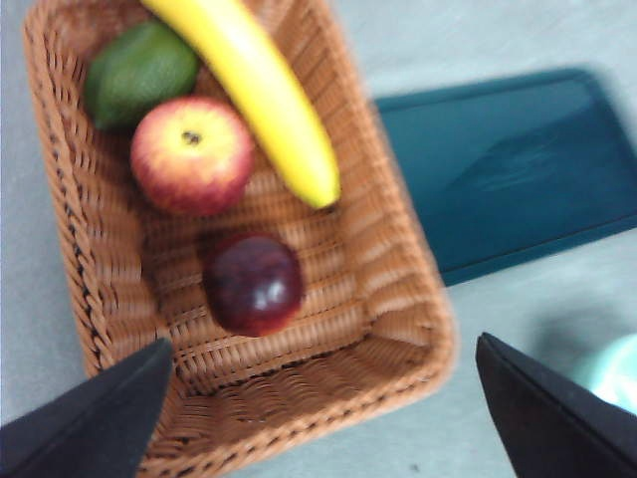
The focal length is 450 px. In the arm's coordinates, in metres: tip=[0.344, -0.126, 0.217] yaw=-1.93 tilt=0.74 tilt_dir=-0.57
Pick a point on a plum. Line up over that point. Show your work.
Plum: at (254, 284)
Spot straight below the gripper: (276, 383)
Error right in the picture ≈ -0.018 m
Error up in the picture ≈ 0.049 m
Picture right, in the arm's axes = (cos(yaw), sin(yaw)) = (cos(-1.93), sin(-1.93)) = (-0.352, -0.936)
Picture up, in the arm's axes = (-sin(yaw), cos(yaw)) = (0.936, -0.352)
Move = error right · picture right + error up · picture up = -0.018 · (-0.352, -0.936) + 0.049 · (0.936, -0.352) = (0.052, 0.000) m
Goal = tip + move = (0.344, -0.126) + (0.052, 0.000) = (0.396, -0.126) m
Distance to move = √(0.052² + 0.000²) = 0.052 m
Already lined up (within 0.02 m)? 0.052 ≥ 0.02, so no
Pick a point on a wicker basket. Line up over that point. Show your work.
Wicker basket: at (398, 330)
Spot straight below the gripper: (276, 383)
Error right in the picture ≈ 0.075 m
Error up in the picture ≈ 0.033 m
Picture right, in the arm's axes = (cos(yaw), sin(yaw)) = (cos(-1.93), sin(-1.93)) = (-0.352, -0.936)
Picture up, in the arm's axes = (-sin(yaw), cos(yaw)) = (0.936, -0.352)
Move = error right · picture right + error up · picture up = 0.075 · (-0.352, -0.936) + 0.033 · (0.936, -0.352) = (0.004, -0.082) m
Goal = tip + move = (0.344, -0.126) + (0.004, -0.082) = (0.348, -0.208) m
Distance to move = √(0.004² + (-0.082)²) = 0.082 m
Already lined up (within 0.02 m)? 0.082 ≥ 0.02, so no
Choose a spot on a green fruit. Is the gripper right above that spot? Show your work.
Green fruit: at (140, 70)
Spot straight below the gripper: (276, 383)
Error right in the picture ≈ -0.092 m
Error up in the picture ≈ 0.176 m
Picture right, in the arm's axes = (cos(yaw), sin(yaw)) = (cos(-1.93), sin(-1.93)) = (-0.352, -0.936)
Picture up, in the arm's axes = (-sin(yaw), cos(yaw)) = (0.936, -0.352)
Move = error right · picture right + error up · picture up = -0.092 · (-0.352, -0.936) + 0.176 · (0.936, -0.352) = (0.197, 0.024) m
Goal = tip + move = (0.344, -0.126) + (0.197, 0.024) = (0.541, -0.102) m
Distance to move = √(0.197² + 0.024²) = 0.198 m
Lined up (within 0.02 m)? 0.198 ≥ 0.02, so no
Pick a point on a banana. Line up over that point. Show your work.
Banana: at (254, 90)
Spot straight below the gripper: (276, 383)
Error right in the picture ≈ -0.025 m
Error up in the picture ≈ 0.172 m
Picture right, in the arm's axes = (cos(yaw), sin(yaw)) = (cos(-1.93), sin(-1.93)) = (-0.352, -0.936)
Picture up, in the arm's axes = (-sin(yaw), cos(yaw)) = (0.936, -0.352)
Move = error right · picture right + error up · picture up = -0.025 · (-0.352, -0.936) + 0.172 · (0.936, -0.352) = (0.170, -0.037) m
Goal = tip + move = (0.344, -0.126) + (0.170, -0.037) = (0.514, -0.163) m
Distance to move = √(0.170² + (-0.037)²) = 0.174 m
Already lined up (within 0.02 m)? 0.174 ≥ 0.02, so no
